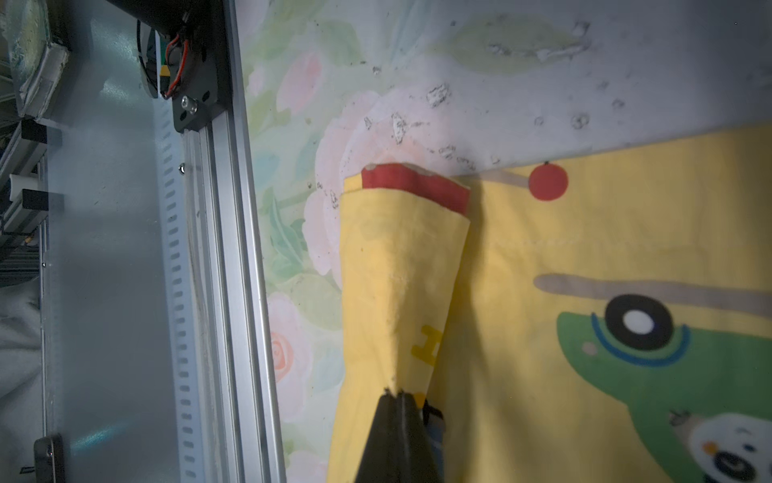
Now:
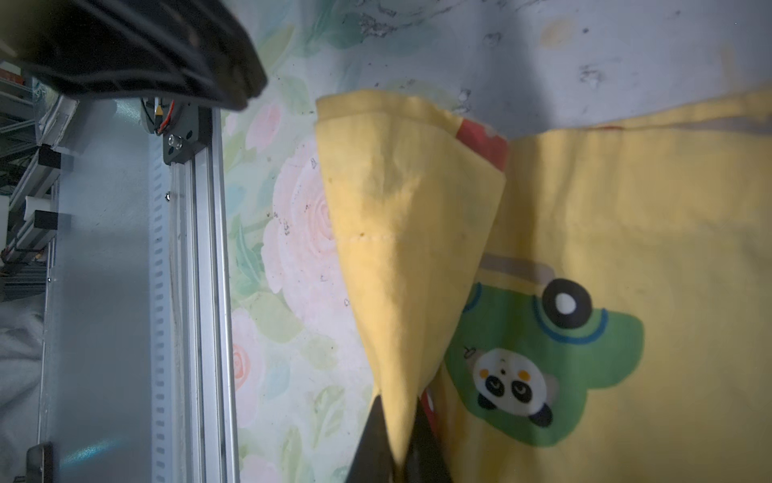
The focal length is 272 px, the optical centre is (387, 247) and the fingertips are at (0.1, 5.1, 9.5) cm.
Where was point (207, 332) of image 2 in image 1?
[238, 319]
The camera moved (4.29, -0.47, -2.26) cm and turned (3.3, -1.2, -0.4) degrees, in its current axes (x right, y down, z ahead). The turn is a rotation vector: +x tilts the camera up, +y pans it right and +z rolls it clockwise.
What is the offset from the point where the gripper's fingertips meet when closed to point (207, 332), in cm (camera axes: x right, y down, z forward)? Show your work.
In image 1: (238, 319)
Lens distortion: small
Without the rotation = (238, 319) rotated by (-3.3, 1.2, 0.4) degrees = (242, 334)
Disparity in x = 242 - 207 = 35 px
Pixels from centre = 242 - 387 = -145 px
Depth = (focal length · move right - pixels from centre · move ahead) / disparity = (272 · 4.29 - (-145) · (-2.26)) / 35 = (1166.88 - 327.7) / 35 = 839.18 / 35 = 24.0 cm
Right of the camera ≈ -16.0 cm
Down from the camera ≈ 7.0 cm
Offset = (right, down, depth) - fingertips = (-16.0, 7.0, 24.0) - (0.1, 5.1, 9.5) = (-16.1, 1.9, 14.5) cm
Is that point where the fingertips would close? no
